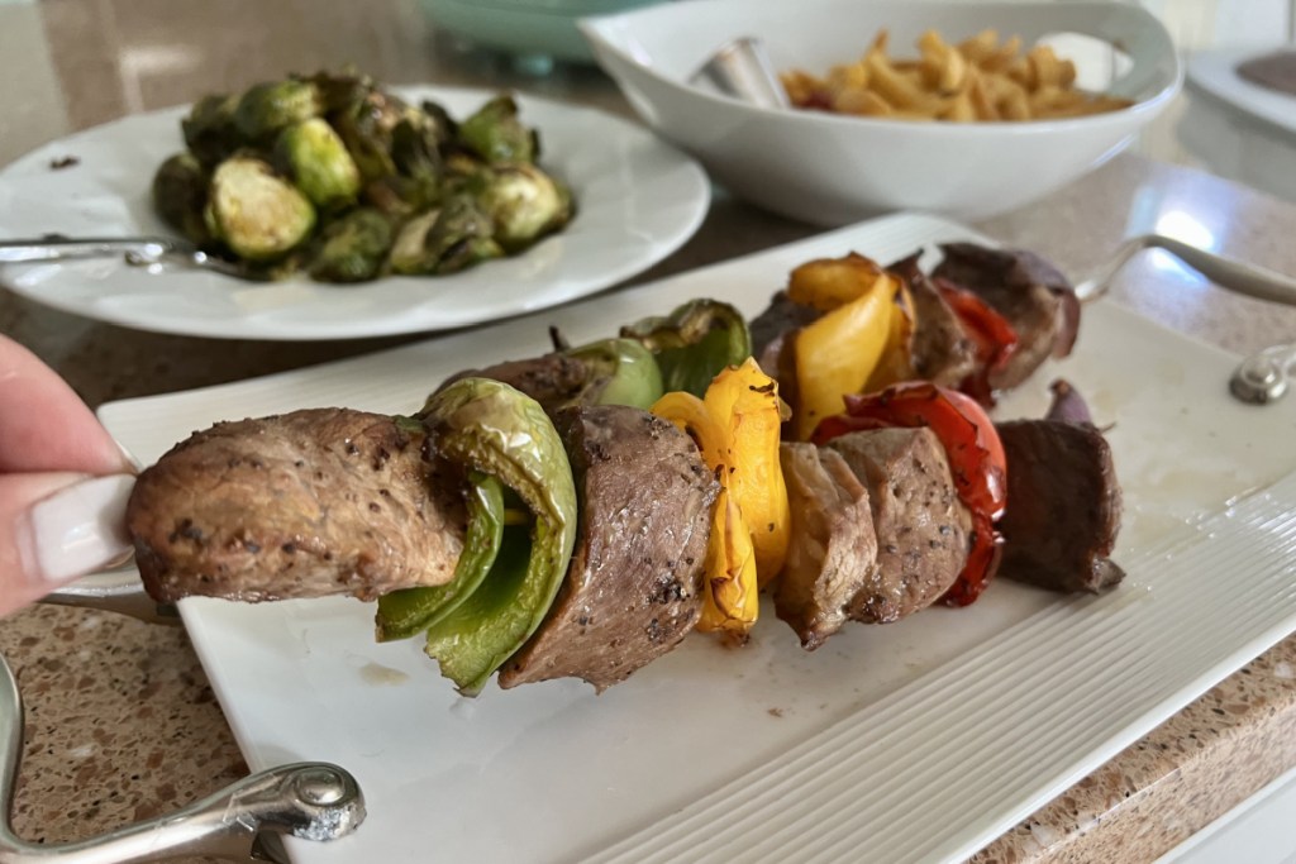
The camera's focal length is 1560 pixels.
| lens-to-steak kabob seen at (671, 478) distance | 28.2 centimeters |
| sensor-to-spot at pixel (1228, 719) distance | 30.9 centimeters |
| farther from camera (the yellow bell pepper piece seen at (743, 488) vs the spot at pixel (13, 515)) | the yellow bell pepper piece seen at (743, 488) |
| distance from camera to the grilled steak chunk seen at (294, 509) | 24.0 centimeters |
